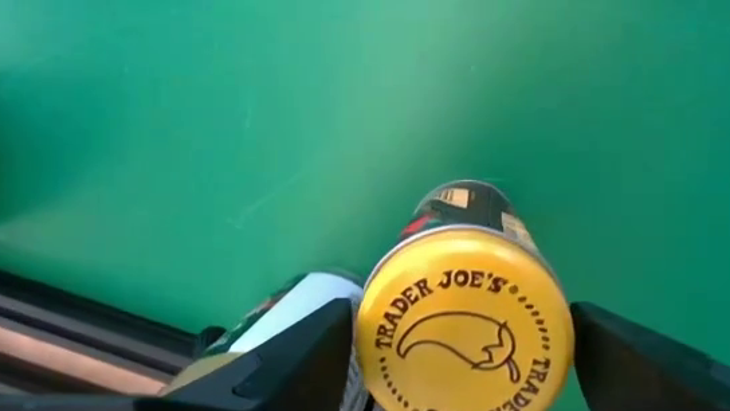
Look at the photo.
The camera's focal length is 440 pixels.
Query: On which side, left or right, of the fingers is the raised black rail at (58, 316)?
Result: left
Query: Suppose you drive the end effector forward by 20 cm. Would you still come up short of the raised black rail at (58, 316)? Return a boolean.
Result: false
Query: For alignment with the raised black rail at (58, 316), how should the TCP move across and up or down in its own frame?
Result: 191 mm to the left and 54 mm down
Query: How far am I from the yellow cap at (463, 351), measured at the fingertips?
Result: 19 mm
